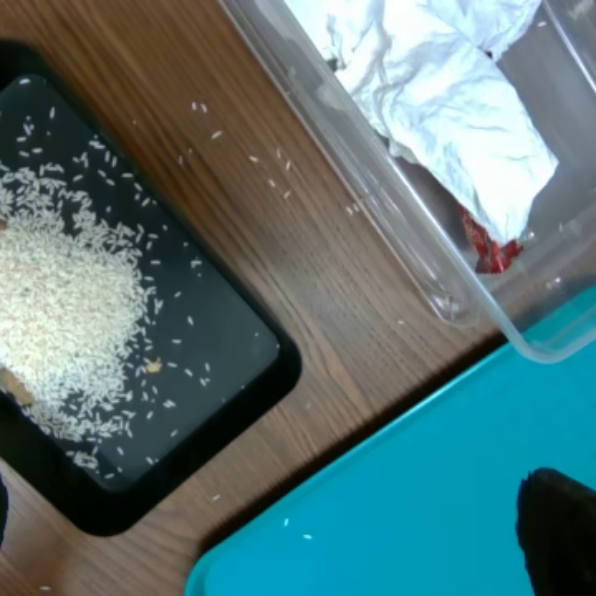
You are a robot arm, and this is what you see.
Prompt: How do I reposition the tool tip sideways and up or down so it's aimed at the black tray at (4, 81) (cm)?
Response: left: 16 and up: 5

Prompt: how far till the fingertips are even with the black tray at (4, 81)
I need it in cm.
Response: 28

